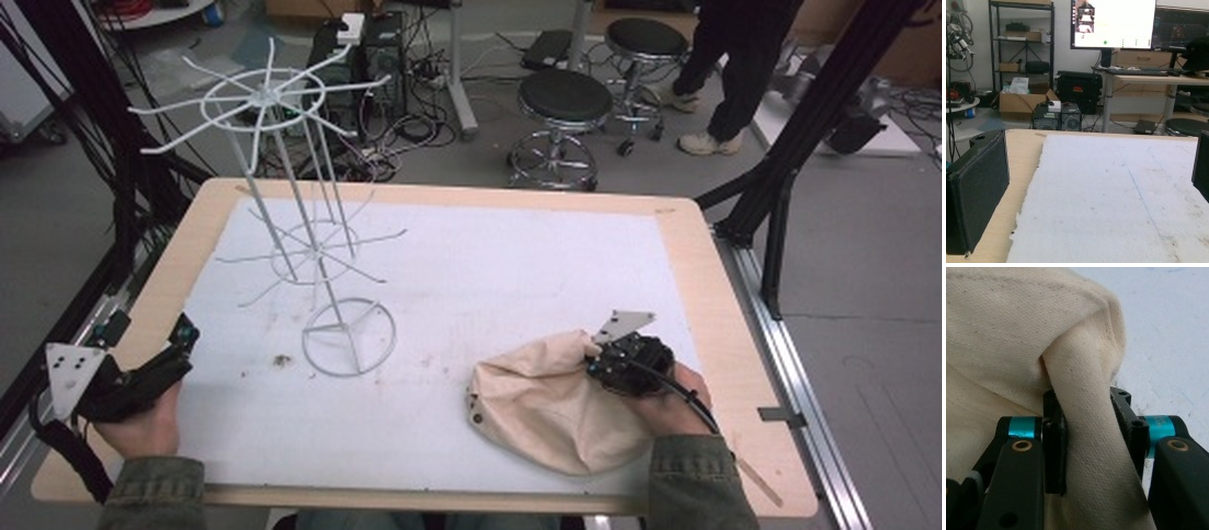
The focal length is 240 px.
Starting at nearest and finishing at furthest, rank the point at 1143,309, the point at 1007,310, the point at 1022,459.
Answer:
the point at 1022,459
the point at 1007,310
the point at 1143,309

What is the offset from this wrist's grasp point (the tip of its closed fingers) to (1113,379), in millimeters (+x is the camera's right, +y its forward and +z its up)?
(18, 17, 17)

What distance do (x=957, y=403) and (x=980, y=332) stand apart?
0.029 meters

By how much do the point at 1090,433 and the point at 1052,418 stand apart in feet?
0.047

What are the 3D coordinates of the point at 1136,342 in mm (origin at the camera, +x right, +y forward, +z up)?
(37, 154, 36)

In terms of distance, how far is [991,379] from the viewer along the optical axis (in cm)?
9.3

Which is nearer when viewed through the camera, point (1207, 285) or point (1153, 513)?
point (1153, 513)

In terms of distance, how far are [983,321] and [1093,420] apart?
5.5 cm

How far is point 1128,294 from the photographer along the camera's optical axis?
16.4cm

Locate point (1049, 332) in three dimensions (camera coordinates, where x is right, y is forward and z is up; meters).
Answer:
(-0.011, 0.090, 0.025)

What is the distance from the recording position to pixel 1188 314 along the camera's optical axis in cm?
17.7

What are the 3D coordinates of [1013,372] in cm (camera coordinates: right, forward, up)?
(-2.6, 9.3, 1.0)

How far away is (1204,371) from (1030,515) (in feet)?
0.514

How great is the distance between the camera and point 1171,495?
0.063 meters

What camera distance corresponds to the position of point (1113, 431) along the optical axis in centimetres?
8.2

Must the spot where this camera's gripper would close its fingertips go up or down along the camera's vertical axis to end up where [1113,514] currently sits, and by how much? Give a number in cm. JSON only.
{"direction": "down", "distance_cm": 3.0}

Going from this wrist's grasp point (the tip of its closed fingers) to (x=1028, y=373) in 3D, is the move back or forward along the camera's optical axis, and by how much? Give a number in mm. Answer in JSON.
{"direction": "back", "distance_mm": 18}

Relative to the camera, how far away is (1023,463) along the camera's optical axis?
63mm

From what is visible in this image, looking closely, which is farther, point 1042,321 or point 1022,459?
point 1042,321

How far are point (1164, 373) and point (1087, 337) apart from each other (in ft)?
0.253

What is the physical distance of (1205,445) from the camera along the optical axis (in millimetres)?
149

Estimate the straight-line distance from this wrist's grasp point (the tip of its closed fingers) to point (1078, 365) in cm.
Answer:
3.1

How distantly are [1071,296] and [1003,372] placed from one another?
0.040 m

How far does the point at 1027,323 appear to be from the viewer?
89 millimetres

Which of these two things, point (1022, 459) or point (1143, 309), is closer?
point (1022, 459)

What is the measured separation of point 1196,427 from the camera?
15.0cm

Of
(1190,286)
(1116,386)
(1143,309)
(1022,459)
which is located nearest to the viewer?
(1022,459)
